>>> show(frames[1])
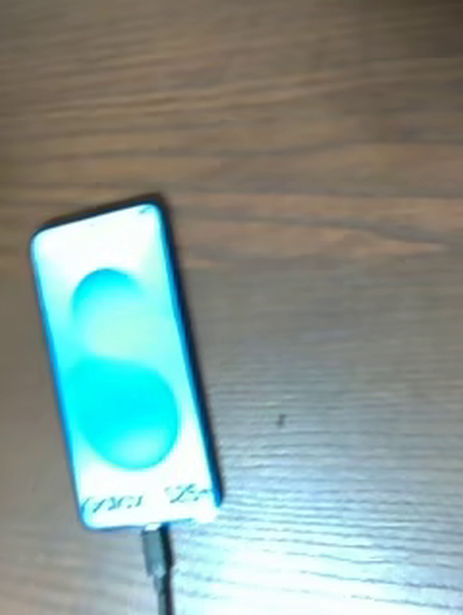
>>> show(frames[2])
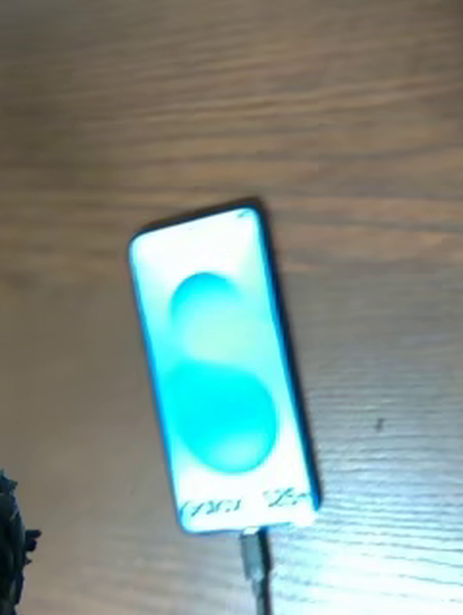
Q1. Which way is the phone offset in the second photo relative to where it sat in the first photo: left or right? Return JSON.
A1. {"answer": "right"}

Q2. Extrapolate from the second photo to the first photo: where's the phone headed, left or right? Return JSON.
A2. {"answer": "left"}

